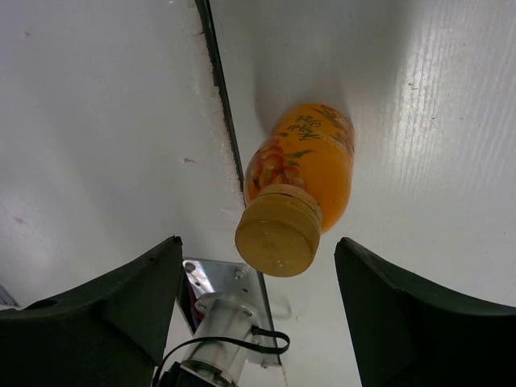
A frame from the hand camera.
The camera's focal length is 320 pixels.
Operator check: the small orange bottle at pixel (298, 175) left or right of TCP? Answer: right
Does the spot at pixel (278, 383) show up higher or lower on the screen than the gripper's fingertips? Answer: lower
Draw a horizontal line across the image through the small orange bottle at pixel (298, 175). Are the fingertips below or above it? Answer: below
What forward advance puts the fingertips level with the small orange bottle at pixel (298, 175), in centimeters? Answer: 2.9
